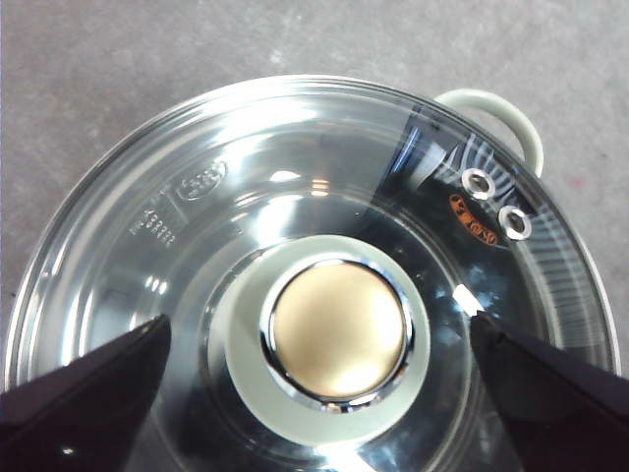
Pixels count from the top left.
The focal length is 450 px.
Q: If you extend the line from the lid at (198,226) through the knob at (334,335) beyond the knob at (334,335), does it keep heading left or right horizontally?
A: Right
Q: Reading the scene right to left like a line of text, which comes first, the lid at (198,226) or the knob at (334,335)?
A: The knob
Q: If you cropped rows off the top of the photo one at a time, which of the lid at (198,226) or the knob at (334,335) would disappear first?
A: The lid
Q: With +z pointing forward from the camera, does the lid at (198,226) have the lesser z coordinate compared with the knob at (334,335)?
A: No
